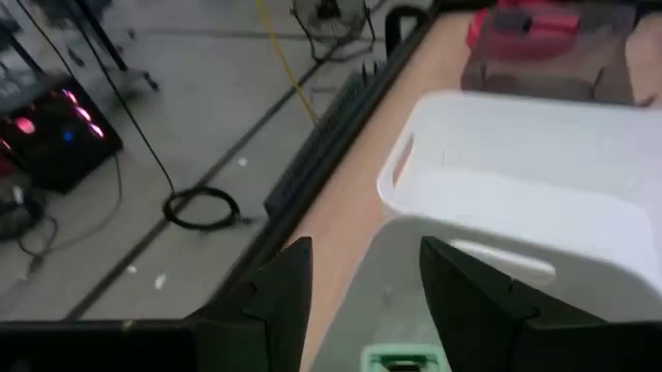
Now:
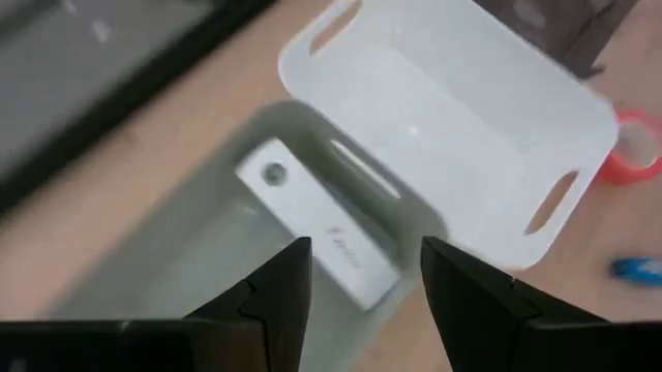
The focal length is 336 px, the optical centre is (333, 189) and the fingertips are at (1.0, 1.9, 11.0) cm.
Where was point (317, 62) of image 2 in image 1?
[401, 192]
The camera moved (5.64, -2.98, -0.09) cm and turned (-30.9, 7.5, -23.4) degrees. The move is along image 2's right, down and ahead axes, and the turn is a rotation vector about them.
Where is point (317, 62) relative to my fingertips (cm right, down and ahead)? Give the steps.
In image 1: (401, 192)
Lens distortion: small
Without the rotation = (401, 192) rotated by (30.9, -7.5, 23.4) degrees = (395, 23)
Parallax in x = 395 - 317 = 78 px
Pixels from centre = 395 - 333 = 62 px
Depth = (focal length * move right - pixels from centre * move ahead) / parallax = (336 * 5.64 - 62 * (-0.09)) / 78 = (1895.04 - (-5.58)) / 78 = 1900.62 / 78 = 24.4 cm
Right of the camera = (x - centre x) * depth / focal length = (317 - 333) * 24.4 / 336 = -1.2 cm
Down from the camera = (y - centre y) * depth / focal length = (62 - 189) * 24.4 / 336 = -9.2 cm
From the fingertips = (right, down, depth) - fingertips = (-1.2, -9.2, 24.4) - (1.0, 1.9, 11.0) = (-2.2, -11.1, 13.4) cm
If I closed now, would that point be between the fingertips? no
